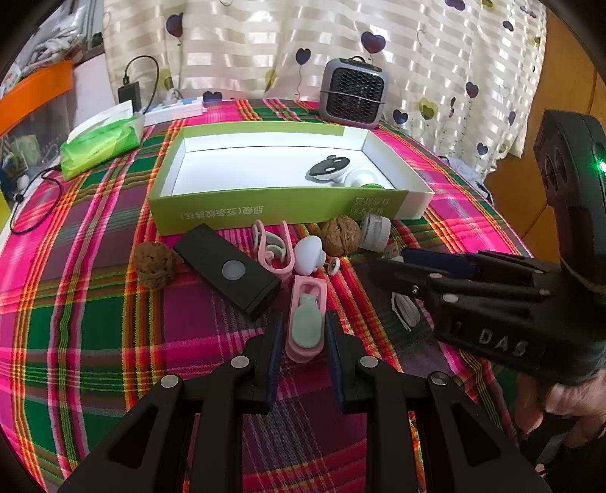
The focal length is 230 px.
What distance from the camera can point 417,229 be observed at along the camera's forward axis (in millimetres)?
207

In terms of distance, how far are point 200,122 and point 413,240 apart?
368mm

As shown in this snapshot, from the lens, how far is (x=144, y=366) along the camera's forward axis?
0.096m

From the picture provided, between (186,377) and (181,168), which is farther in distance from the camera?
(181,168)

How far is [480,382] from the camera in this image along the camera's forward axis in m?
0.111

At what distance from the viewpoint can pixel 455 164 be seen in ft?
1.800

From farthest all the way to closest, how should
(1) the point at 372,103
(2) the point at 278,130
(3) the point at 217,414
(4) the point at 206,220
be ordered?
1. (1) the point at 372,103
2. (2) the point at 278,130
3. (4) the point at 206,220
4. (3) the point at 217,414

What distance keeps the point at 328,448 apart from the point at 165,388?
3.24 inches

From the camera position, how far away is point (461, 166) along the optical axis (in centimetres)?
55.1

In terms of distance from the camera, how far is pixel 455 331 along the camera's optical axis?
0.229ft

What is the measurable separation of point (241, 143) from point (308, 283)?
0.211 meters

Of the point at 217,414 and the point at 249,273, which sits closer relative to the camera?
the point at 217,414

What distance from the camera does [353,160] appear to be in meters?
0.275

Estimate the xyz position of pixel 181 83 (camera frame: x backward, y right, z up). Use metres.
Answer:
(-0.349, -0.264, 0.376)

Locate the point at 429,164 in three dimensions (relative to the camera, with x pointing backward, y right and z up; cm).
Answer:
(-34.1, 22.1, 16.2)

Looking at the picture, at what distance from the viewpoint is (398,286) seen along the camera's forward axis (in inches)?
4.87

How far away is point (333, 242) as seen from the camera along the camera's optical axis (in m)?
0.155

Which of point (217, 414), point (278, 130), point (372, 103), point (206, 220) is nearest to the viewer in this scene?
point (217, 414)

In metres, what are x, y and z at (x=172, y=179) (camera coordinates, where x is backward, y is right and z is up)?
(-0.187, -0.123, 0.073)

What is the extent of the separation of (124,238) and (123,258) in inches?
0.83

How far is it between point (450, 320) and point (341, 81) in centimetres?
40.8

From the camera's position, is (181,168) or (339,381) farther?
(181,168)

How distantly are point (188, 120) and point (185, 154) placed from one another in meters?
0.169
